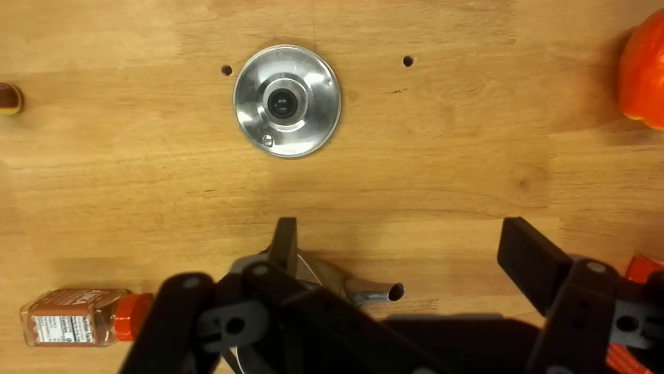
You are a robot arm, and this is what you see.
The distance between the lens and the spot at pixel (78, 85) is 13.7 in.
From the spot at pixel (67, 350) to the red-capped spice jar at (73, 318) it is 3.7 in.
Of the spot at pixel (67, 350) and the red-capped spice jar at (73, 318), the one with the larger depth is the spot at pixel (67, 350).
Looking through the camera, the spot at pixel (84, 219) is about 14.7 in away.
